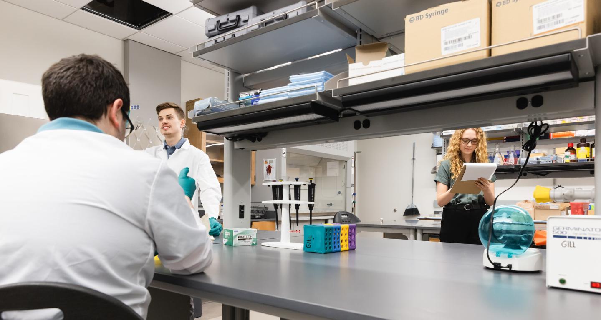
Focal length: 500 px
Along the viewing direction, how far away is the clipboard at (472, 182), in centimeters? 267.1 cm
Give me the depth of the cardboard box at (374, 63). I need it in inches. 105.5 in
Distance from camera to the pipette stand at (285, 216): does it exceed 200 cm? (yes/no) yes
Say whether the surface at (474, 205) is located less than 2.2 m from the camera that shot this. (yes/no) no
